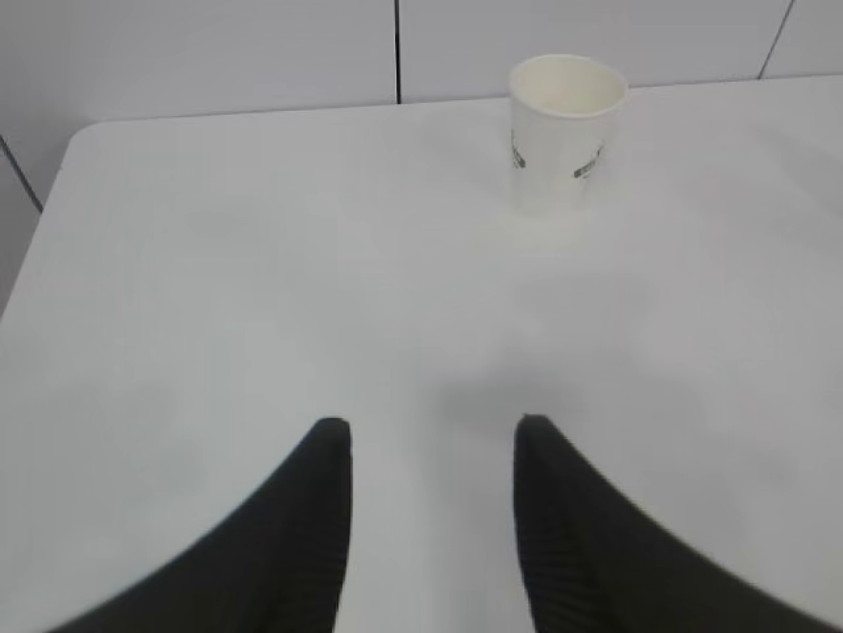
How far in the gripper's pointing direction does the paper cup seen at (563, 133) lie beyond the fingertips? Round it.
around 13 inches
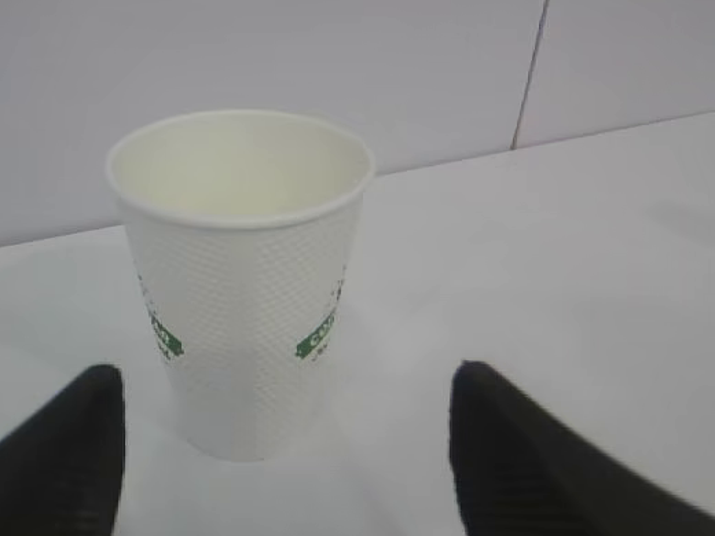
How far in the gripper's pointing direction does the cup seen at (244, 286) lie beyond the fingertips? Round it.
around 4 inches
